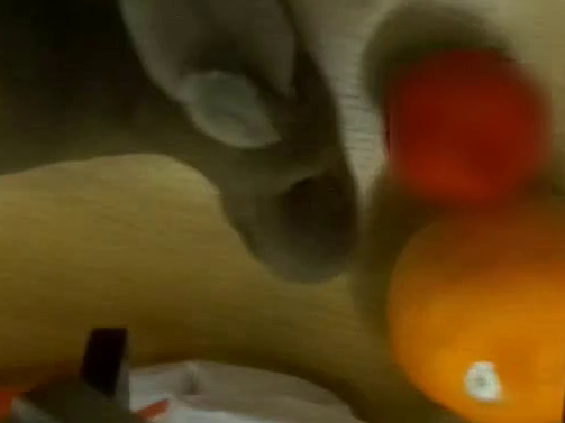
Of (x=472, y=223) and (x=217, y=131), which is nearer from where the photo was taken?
(x=217, y=131)

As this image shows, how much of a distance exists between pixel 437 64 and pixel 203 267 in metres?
0.112

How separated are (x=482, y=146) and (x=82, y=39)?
10.9 centimetres

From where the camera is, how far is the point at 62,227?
0.942 ft

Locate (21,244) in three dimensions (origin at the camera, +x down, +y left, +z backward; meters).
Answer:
(0.012, 0.094, -0.290)

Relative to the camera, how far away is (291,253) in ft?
0.767

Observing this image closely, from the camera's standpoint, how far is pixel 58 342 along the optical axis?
0.315 metres

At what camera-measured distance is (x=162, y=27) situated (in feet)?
0.639

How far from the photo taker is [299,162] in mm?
218

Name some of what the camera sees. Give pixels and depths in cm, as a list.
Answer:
- small red ball (467, 129): 22.7 cm
- orange (507, 312): 24.2 cm

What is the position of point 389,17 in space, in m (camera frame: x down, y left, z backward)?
(-0.058, -0.031, -0.252)

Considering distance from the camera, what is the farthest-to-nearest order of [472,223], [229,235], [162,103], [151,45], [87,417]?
1. [229,235]
2. [472,223]
3. [162,103]
4. [151,45]
5. [87,417]

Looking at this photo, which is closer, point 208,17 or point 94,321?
point 208,17

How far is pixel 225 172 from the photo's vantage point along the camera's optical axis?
0.220 m

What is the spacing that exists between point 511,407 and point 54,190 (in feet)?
0.536

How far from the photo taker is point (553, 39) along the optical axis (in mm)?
258

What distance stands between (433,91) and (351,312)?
0.107 m

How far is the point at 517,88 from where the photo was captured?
9.24 inches
